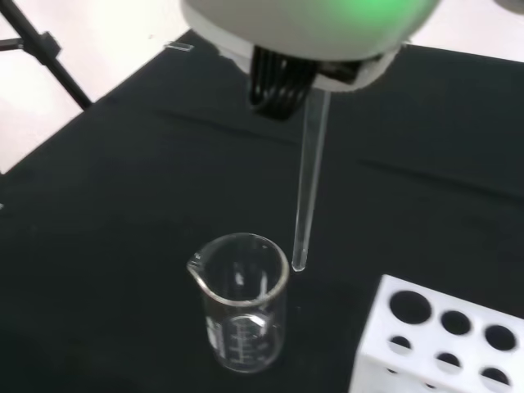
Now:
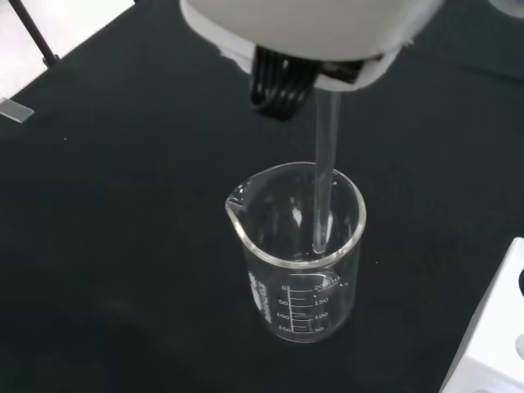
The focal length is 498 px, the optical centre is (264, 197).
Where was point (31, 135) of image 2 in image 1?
[5, 224]
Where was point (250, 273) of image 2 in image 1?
[208, 317]
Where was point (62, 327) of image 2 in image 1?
[51, 379]
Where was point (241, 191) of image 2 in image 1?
[197, 257]
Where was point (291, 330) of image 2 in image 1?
[240, 361]
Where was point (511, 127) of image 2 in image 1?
[390, 203]
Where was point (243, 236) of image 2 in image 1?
[204, 286]
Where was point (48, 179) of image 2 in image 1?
[25, 261]
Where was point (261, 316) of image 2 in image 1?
[216, 353]
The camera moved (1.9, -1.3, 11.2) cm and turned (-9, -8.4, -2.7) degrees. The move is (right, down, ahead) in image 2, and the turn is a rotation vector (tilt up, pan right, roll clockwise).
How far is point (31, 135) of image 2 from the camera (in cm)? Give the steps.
Match in image 1: (5, 224)
Lens distortion: small
With the camera's turn undone = (5, 224) rotated by (9, 8.4, 2.7) degrees = (92, 136)
Parallax in x = 92 - 31 = 61 px
Pixels from centre = 92 - 264 = -172 px
Depth = (focal length * move right - pixels from centre * move ahead) / parallax = (498 * 1.9 - (-172) * 11.2) / 61 = (946.2 - (-1926.4)) / 61 = 2872.6 / 61 = 47.1 cm
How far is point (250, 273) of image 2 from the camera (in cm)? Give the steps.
Match in image 1: (208, 317)
Lens distortion: small
With the camera's turn undone = (208, 317) rotated by (9, 8.4, 2.7) degrees = (278, 235)
Parallax in y = 235 - 273 = -38 px
Pixels from centre = 235 - 197 = 38 px
Depth = (focal length * move down - pixels from centre * move ahead) / parallax = (498 * (-1.3) - 38 * 11.2) / (-38) = (-647.4 - 425.6) / (-38) = -1073 / (-38) = 28.2 cm
